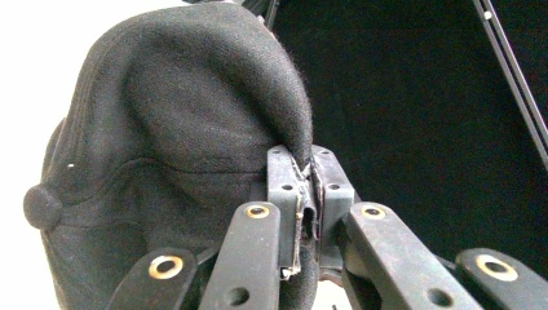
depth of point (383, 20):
110.9 cm.
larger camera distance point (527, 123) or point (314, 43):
Point (314, 43).
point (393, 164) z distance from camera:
115.6 cm.
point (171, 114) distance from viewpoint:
12.7 cm.
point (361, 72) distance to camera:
119.3 cm.
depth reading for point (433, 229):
108.5 cm.
